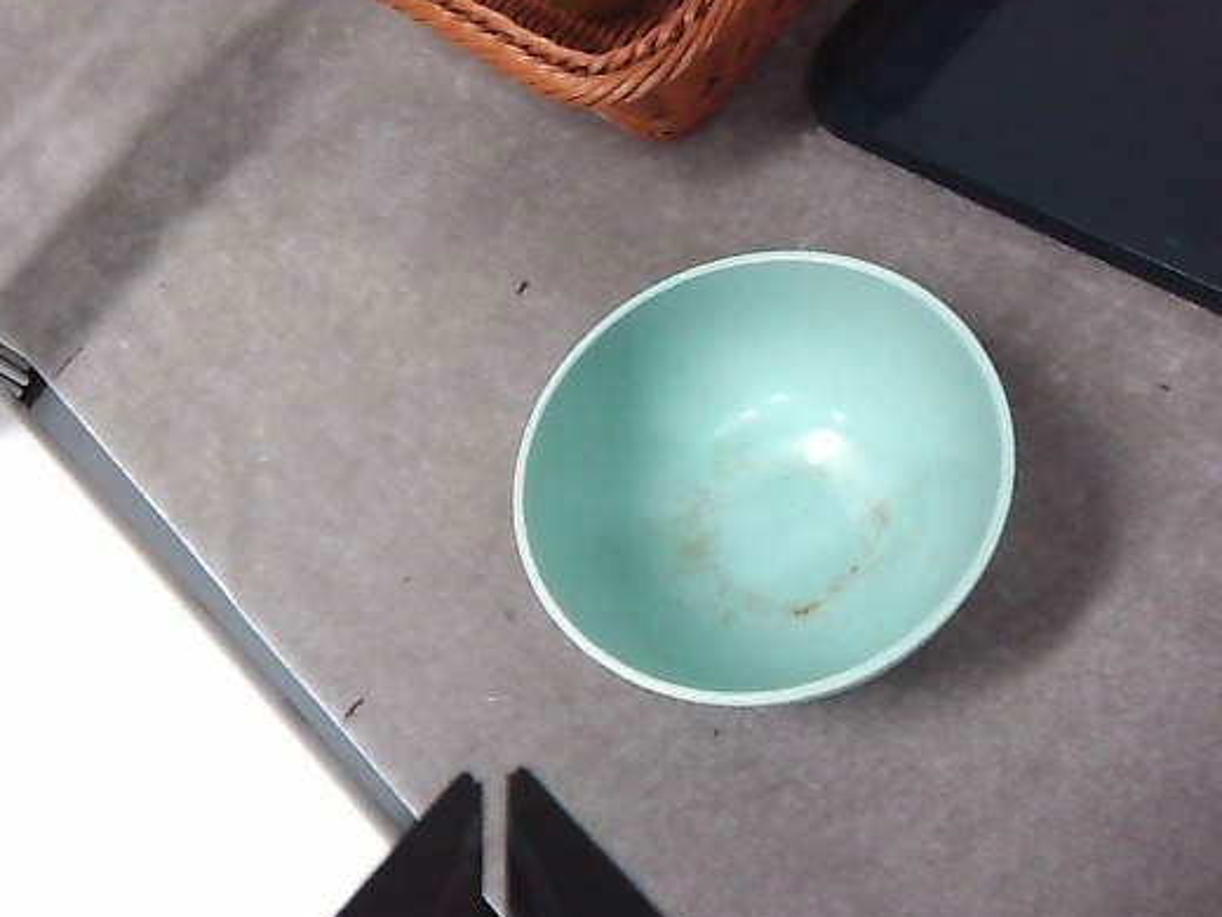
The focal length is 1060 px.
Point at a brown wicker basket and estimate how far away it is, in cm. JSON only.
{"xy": [654, 67], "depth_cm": 30.7}
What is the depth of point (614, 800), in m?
0.301
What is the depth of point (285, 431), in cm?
39.8
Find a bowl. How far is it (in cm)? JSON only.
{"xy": [764, 490], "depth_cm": 31.3}
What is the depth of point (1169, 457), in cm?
27.4
